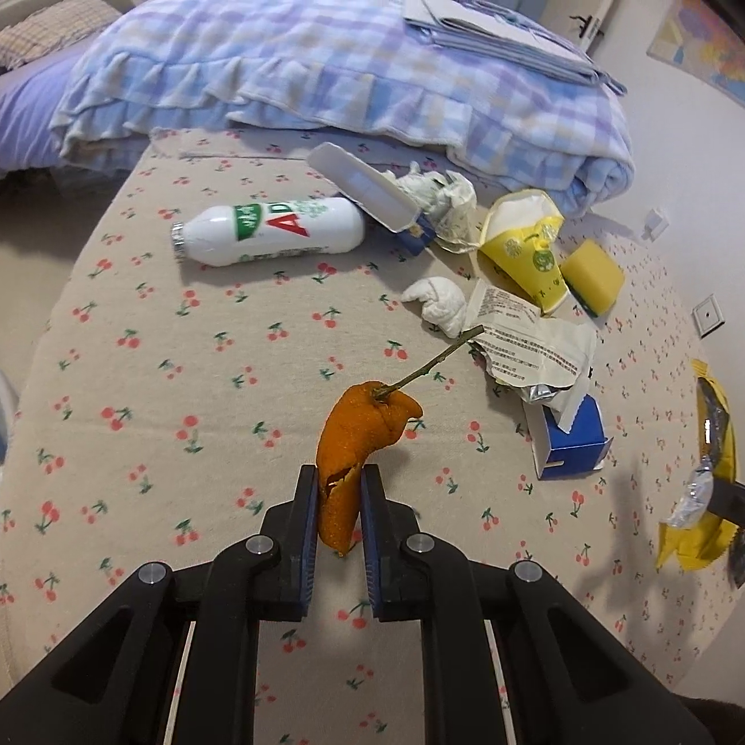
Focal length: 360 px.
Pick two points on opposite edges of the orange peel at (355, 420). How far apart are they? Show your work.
Actual size ≈ 2.5 cm
Endpoints: (332, 408), (396, 443)
Size in pixels = √((396 - 332)² + (443 - 408)²) = 73 px
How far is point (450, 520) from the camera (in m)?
0.166
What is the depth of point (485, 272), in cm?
25.7
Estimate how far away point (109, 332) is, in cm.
17.0
